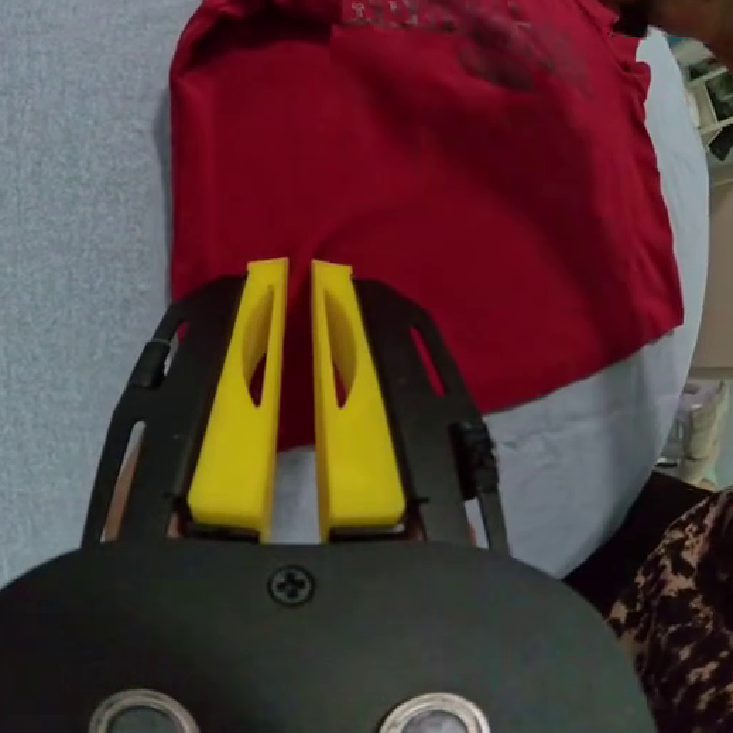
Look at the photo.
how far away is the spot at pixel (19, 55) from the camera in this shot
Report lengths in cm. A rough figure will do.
9 cm
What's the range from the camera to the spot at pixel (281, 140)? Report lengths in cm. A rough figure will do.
15 cm
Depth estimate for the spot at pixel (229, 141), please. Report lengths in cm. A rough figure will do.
14 cm
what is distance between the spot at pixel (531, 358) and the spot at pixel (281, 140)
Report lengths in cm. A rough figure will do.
18 cm
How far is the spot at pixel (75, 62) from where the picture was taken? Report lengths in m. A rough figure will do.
0.11 m
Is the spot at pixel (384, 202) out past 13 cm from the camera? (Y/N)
Y
